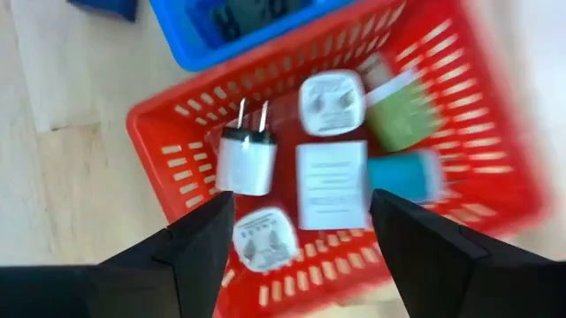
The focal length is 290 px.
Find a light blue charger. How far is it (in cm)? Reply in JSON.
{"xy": [405, 173], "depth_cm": 14.8}
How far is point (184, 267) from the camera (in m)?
0.062
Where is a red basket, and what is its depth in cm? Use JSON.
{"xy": [417, 31], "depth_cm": 14.2}
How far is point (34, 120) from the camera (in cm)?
18.8
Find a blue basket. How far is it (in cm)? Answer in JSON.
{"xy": [195, 54], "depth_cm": 12.8}
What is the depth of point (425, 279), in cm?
7.4
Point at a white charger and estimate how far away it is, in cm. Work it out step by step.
Location: (248, 146)
Edges: (219, 143), (275, 151)
Size in pixels = sqrt((275 - 219)^2 + (151 - 143)^2) = 57 px
True size ≈ 3.0 cm
Distance from the camera = focal length * true size / size in pixels = 290 * 3.0 / 57 = 15.3 cm
